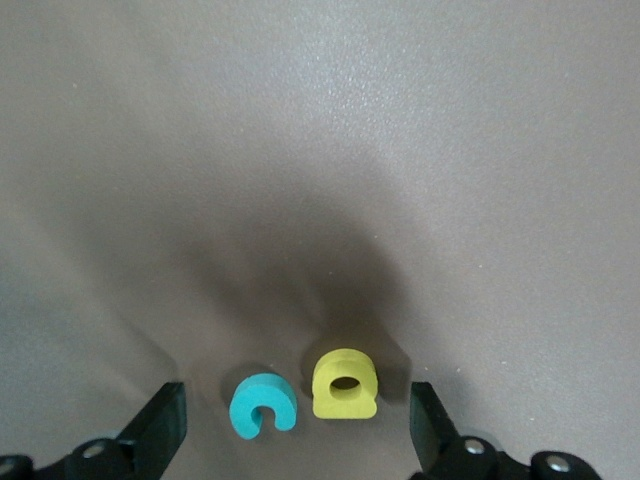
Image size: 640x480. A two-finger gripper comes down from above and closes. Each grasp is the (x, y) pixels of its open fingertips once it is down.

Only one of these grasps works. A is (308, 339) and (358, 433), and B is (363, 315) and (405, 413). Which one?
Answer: A

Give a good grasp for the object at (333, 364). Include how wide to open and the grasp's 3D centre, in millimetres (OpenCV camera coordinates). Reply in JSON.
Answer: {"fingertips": [[340, 427], [354, 332]], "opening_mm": 41, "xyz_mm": [9, 53, 148]}

